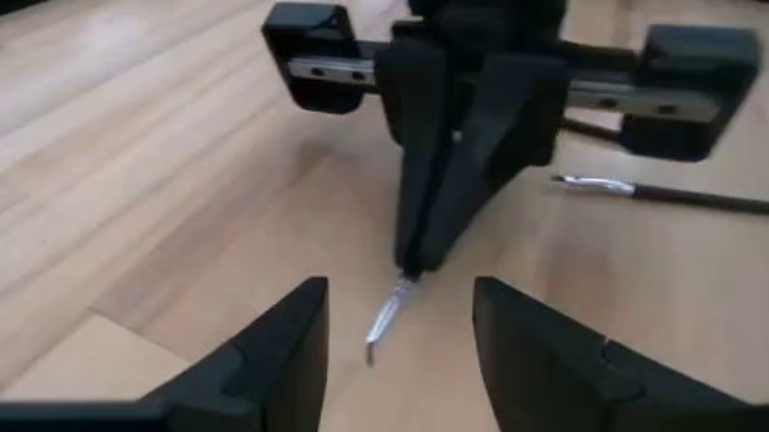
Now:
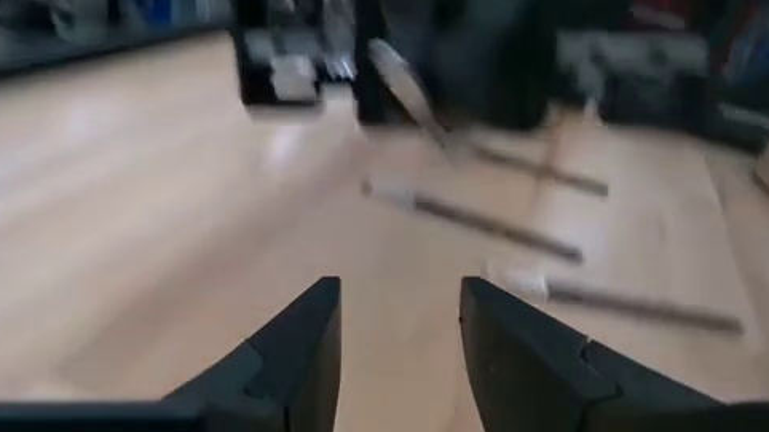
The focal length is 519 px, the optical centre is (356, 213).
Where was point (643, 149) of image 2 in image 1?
[732, 27]
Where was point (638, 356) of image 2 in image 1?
[749, 262]
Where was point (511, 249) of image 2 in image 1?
[590, 148]
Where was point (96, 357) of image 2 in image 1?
[148, 289]
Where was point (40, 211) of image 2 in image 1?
[72, 136]
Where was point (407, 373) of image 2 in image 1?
hidden
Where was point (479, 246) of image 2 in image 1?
hidden
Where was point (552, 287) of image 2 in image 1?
[641, 190]
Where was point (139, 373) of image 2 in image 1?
[195, 305]
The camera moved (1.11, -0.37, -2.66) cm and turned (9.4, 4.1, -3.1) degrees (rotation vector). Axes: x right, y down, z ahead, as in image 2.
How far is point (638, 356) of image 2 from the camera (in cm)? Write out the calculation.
Same point in image 1: (749, 262)
Lens distortion: small
Without the rotation = (749, 262) rotated by (-9.4, -4.1, 3.1) degrees = (699, 365)
Parallax in x = 699 - 638 = 61 px
Pixels from centre = 699 - 356 = 343 px
Depth = (focal length × move right - pixels from centre × move ahead) / parallax = (519 × 1.11 - 343 × (-2.66)) / 61 = (576.09 - (-912.38)) / 61 = 1488.47 / 61 = 24.4 cm
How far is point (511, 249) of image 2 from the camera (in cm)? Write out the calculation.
Same point in image 1: (590, 148)
Lens distortion: small
Without the rotation = (590, 148) rotated by (-9.4, -4.1, 3.1) degrees = (546, 245)
Parallax in x = 546 - 511 = 35 px
Pixels from centre = 546 - 356 = 190 px
Depth = (focal length × move right - pixels from centre × move ahead) / parallax = (519 × 1.11 - 190 × (-2.66)) / 35 = (576.09 - (-505.4)) / 35 = 1081.49 / 35 = 30.9 cm
